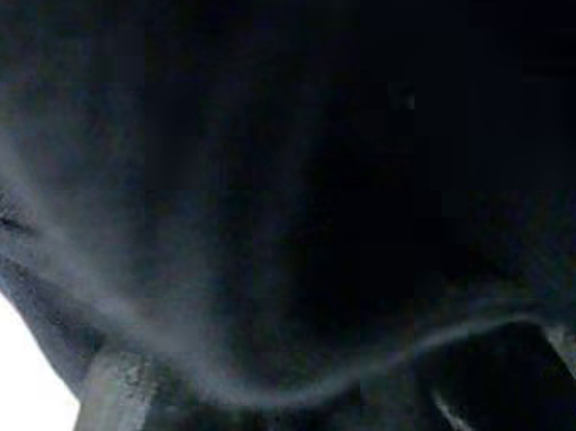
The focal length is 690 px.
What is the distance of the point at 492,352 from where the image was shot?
0.221ft

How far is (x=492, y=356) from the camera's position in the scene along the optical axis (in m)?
0.067

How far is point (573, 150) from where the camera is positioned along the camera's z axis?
68 millimetres

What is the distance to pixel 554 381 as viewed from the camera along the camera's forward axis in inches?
2.70

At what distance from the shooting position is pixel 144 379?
0.223 feet

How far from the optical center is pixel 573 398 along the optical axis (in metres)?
0.069

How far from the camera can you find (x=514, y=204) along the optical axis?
68 mm

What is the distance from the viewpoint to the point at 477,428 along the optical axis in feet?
0.205
